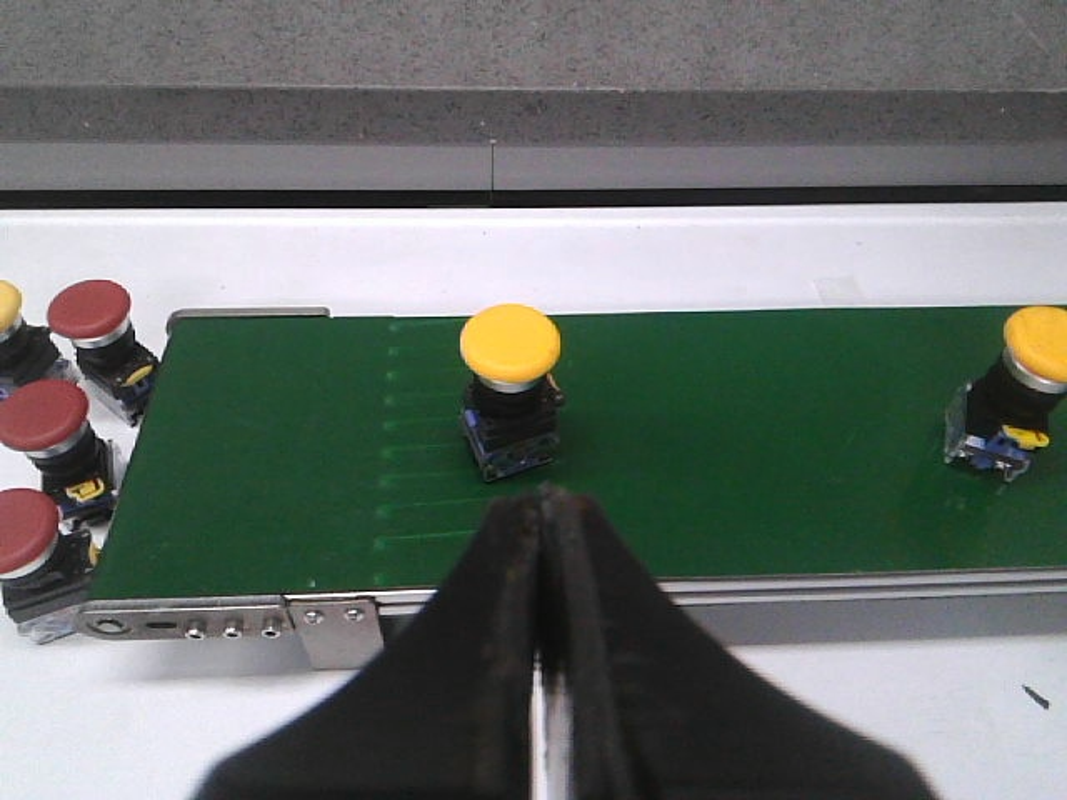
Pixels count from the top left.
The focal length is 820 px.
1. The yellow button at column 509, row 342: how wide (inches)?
Approximately 1.5 inches.
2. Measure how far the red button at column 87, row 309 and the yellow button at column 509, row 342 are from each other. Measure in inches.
Approximately 8.9 inches.
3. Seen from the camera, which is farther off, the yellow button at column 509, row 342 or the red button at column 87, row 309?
The red button.
